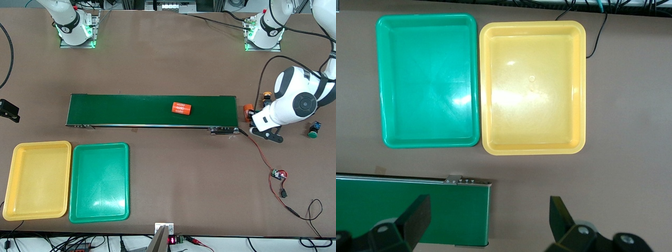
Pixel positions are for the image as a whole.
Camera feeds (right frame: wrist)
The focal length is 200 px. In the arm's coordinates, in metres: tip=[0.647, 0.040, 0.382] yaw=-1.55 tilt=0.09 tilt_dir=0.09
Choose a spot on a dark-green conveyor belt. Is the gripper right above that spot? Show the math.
Dark-green conveyor belt: at (459, 215)
Spot straight below the gripper: (500, 146)
Offset right in the picture ~ -0.102 m
Offset up in the picture ~ -0.162 m
Picture right, in the arm's axes = (cos(yaw), sin(yaw)) = (cos(-1.55), sin(-1.55)) = (0.021, -1.000)
Picture up, in the arm's axes = (-sin(yaw), cos(yaw)) = (1.000, 0.021)
Move = offset right * picture right + offset up * picture up = -0.102 * (0.021, -1.000) + (-0.162) * (1.000, 0.021) = (-0.164, 0.099) m
Target = tip + move = (0.647, 0.040) + (-0.164, 0.099) = (0.483, 0.139) m
Length of the move = sqrt((-0.164)**2 + 0.099**2) = 0.192 m
Lined up (within 0.02 m)? 0.192 >= 0.02, so no
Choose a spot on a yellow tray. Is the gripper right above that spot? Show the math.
Yellow tray: at (533, 86)
Spot straight below the gripper: (500, 146)
Offset right in the picture ~ 0.087 m
Offset up in the picture ~ 0.154 m
Picture right, in the arm's axes = (cos(yaw), sin(yaw)) = (cos(-1.55), sin(-1.55)) = (0.021, -1.000)
Picture up, in the arm's axes = (-sin(yaw), cos(yaw)) = (1.000, 0.021)
Move = offset right * picture right + offset up * picture up = 0.087 * (0.021, -1.000) + 0.154 * (1.000, 0.021) = (0.156, -0.084) m
Target = tip + move = (0.647, 0.040) + (0.156, -0.084) = (0.803, -0.044) m
Length of the move = sqrt(0.156**2 + (-0.084)**2) = 0.177 m
Lined up (within 0.02 m)? 0.177 >= 0.02, so no
